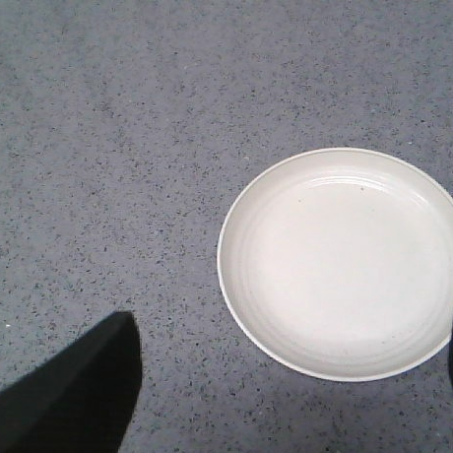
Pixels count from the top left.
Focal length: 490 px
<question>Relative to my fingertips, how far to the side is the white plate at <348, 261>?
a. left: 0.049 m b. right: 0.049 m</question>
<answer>b. right: 0.049 m</answer>
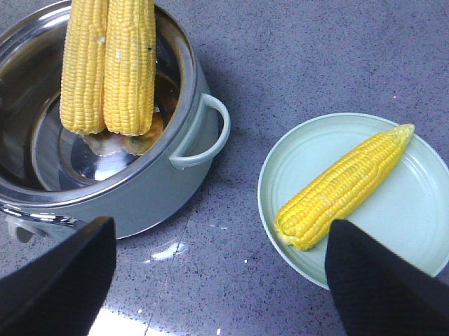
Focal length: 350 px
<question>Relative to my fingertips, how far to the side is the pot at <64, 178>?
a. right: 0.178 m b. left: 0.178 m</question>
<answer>b. left: 0.178 m</answer>
